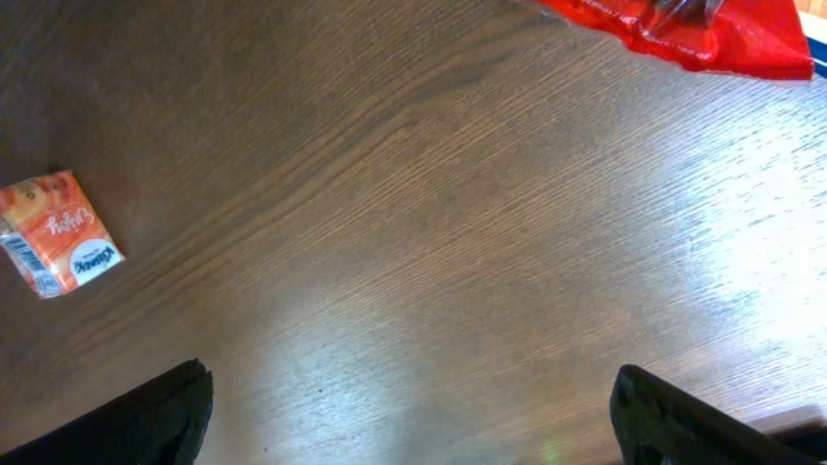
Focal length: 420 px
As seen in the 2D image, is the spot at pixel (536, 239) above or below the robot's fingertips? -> above
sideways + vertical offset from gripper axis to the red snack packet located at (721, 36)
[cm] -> right 10.4 centimeters, up 7.3 centimeters
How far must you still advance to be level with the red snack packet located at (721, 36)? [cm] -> 8.2 centimeters
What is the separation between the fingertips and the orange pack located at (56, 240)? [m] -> 0.298 meters
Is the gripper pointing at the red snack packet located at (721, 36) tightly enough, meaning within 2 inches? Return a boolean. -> false
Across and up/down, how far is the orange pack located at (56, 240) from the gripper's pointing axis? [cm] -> left 23.6 centimeters, down 4.9 centimeters
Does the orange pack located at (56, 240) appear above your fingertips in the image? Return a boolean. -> true
